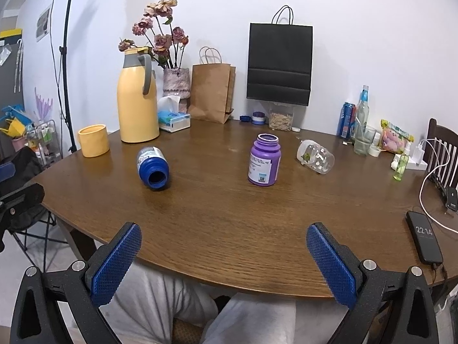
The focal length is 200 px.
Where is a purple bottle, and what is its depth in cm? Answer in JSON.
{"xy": [265, 153], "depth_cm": 37.9}
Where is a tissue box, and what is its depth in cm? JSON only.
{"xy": [170, 122], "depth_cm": 68.4}
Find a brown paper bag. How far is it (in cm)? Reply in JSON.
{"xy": [211, 80], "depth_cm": 81.4}
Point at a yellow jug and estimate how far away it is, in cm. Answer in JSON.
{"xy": [136, 93], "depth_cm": 53.1}
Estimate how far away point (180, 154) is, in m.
0.54
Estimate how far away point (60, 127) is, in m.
1.34
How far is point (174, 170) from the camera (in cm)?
45.2
